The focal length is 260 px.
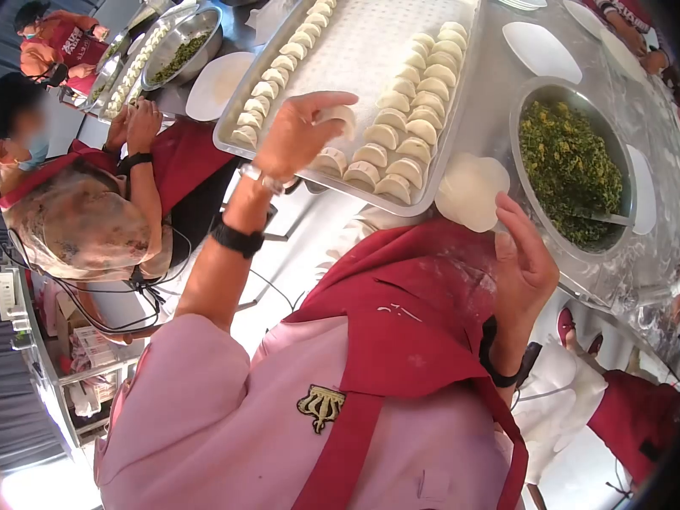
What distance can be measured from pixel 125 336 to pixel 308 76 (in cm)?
69.8

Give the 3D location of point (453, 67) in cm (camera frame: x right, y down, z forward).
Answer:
(20.2, -31.7, 33.2)

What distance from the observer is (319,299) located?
1.277ft

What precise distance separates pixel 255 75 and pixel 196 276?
1.331 feet

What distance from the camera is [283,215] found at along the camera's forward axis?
106.9 cm

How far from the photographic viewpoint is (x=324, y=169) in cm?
38.0

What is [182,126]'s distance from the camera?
1.995 ft

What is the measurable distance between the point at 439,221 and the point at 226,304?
39.0 cm

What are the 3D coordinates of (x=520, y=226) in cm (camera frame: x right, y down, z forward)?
(17.2, -2.5, 20.4)

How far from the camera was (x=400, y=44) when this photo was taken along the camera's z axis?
1.247ft

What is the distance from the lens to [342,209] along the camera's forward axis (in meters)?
0.913

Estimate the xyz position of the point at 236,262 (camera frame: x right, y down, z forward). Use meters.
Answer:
(-0.112, 0.008, 0.269)

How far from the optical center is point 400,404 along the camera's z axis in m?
0.185

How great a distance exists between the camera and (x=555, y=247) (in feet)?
1.038

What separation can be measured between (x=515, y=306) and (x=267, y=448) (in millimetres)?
239

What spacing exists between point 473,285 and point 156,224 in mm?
640

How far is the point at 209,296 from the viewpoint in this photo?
0.261 m
